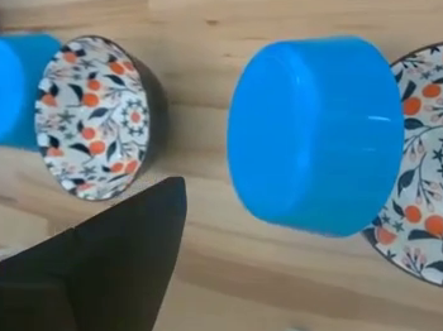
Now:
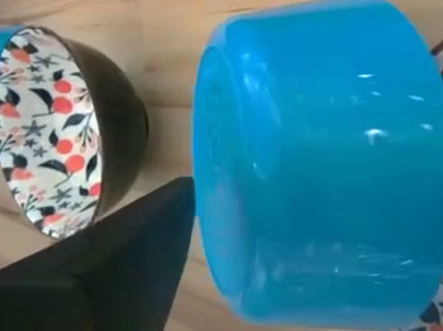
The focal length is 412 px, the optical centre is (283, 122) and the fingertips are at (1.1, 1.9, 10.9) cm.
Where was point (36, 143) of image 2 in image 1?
[66, 129]
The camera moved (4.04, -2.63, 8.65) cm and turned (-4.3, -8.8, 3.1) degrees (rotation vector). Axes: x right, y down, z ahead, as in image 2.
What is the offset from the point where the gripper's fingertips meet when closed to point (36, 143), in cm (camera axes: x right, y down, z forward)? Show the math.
Same point in image 1: (66, 129)
Lens distortion: small
Corrected for the turn = (66, 129) rotated by (4.3, 8.8, -3.1) degrees = (141, 108)
Parallax in x = 141 - 36 = 105 px
Pixels from centre = 141 - 283 = -142 px
Depth = (focal length * move right - pixels from centre * move ahead) / parallax = (412 * 4.04 - (-142) * 8.65) / 105 = (1664.48 - (-1228.3)) / 105 = 2892.78 / 105 = 27.6 cm
Right of the camera: about -16.8 cm
Down from the camera: about 1.4 cm
From the fingertips = (right, down, depth) - fingertips = (-16.8, 1.4, 27.6) - (1.1, 1.9, 10.9) = (-17.9, -0.5, 16.7) cm
Between the fingers? no
